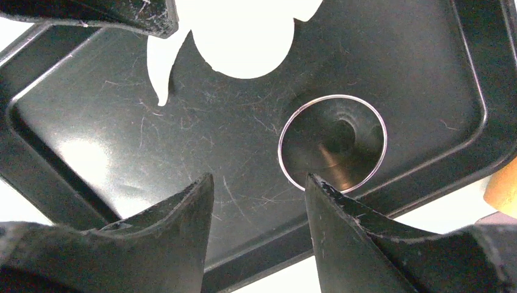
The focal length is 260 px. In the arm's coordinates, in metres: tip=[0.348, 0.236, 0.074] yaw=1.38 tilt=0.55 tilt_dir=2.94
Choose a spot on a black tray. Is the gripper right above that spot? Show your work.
Black tray: pixel (417, 56)
Spot straight below the gripper: (259, 144)
Error right in the image ≈ 0.110 m
Error up in the image ≈ 0.065 m
Image right, in the arm's axes = (cos(yaw), sin(yaw)) = (cos(1.38), sin(1.38)) = (0.190, 0.982)
Image up, in the arm's axes = (-sin(yaw), cos(yaw)) = (-0.982, 0.190)
Move = error right × image right + error up × image up = 0.110 × (0.190, 0.982) + 0.065 × (-0.982, 0.190) = (-0.043, 0.120) m
Target = tip + move = (0.348, 0.236) + (-0.043, 0.120) = (0.305, 0.356) m
Distance to move = √((-0.043)² + 0.120²) = 0.127 m
Lined up (within 0.02 m)? 0.127 ≥ 0.02, so no
